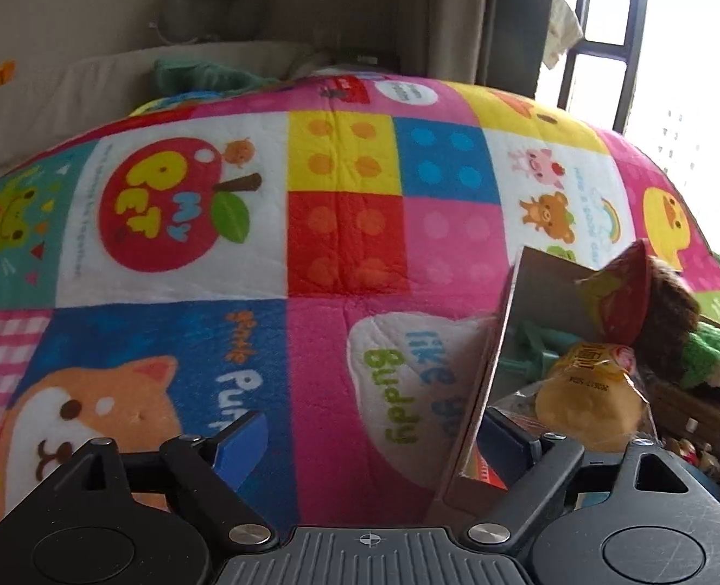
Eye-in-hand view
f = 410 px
Operator: Which one is less deep in the scene, the surface at (566, 242) or the surface at (167, 408)?
Robot: the surface at (167, 408)
Operator: Where along the depth axis is the surface at (433, 388), counting from the camera (mm)?
Robot: approx. 238 millimetres
Operator: In terms of distance to the camera, which is greater: the surface at (48, 338) or the surface at (625, 167)?
Robot: the surface at (625, 167)
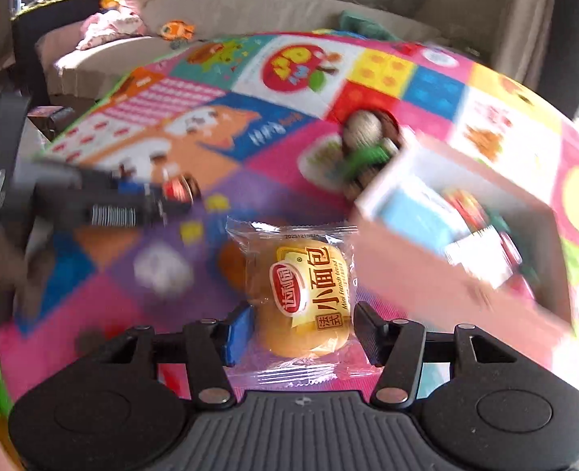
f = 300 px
Operator: Which one is less deep in the scene, the surface at (319, 294) or the surface at (461, 148)?
Robot: the surface at (319, 294)
Operator: Where along the depth axis is the surface at (159, 73), counting from the camera (mm)?
Robot: approx. 589 millimetres
Operator: In terms of distance to the camera, which is greater: the surface at (524, 285) or the surface at (412, 127)?
Robot: the surface at (412, 127)
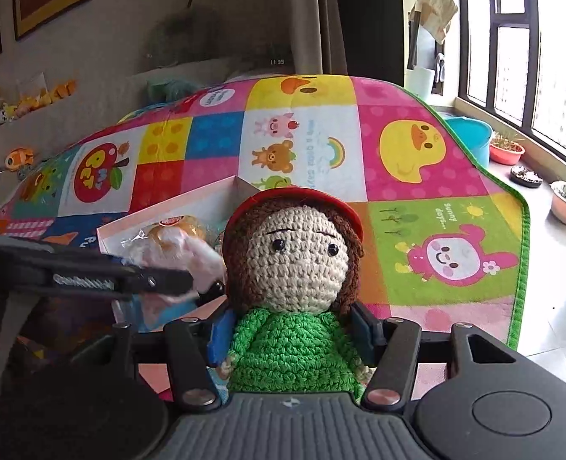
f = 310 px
Operator: Which one is less deep in the scene, the surface at (275, 200) or the surface at (55, 61)?
Robot: the surface at (275, 200)
Operator: Where along the depth axis is the surface at (232, 138), counting from the camera (mm)?
Robot: approx. 518 millimetres
Operator: In terms of distance to the camera, which is greater: the surface at (312, 178) or the surface at (427, 23)?
Robot: the surface at (427, 23)
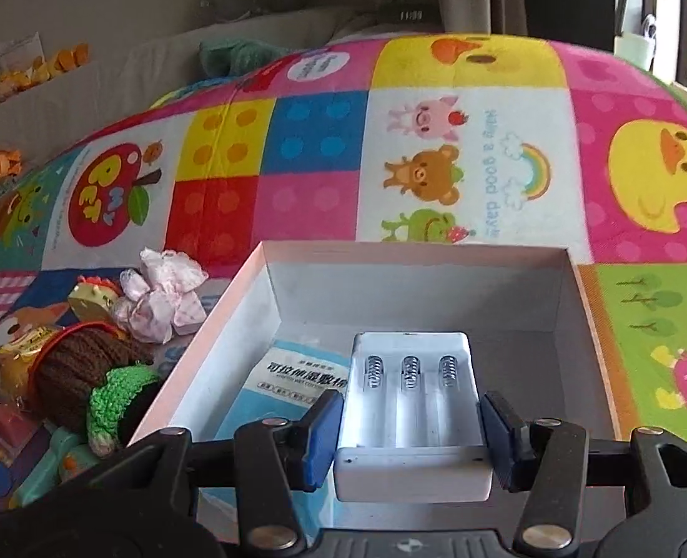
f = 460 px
Operator: Which one is less deep in the scene, the surface at (400, 411) or the surface at (160, 474)?
Robot: the surface at (160, 474)
Operator: Where along the depth axis is the surface at (611, 342), counting from the camera (mm)?
Robot: approx. 271 millimetres
Operator: In terms of distance to the camera, which is greater: the surface at (608, 454) or the surface at (120, 430)?
Robot: the surface at (120, 430)
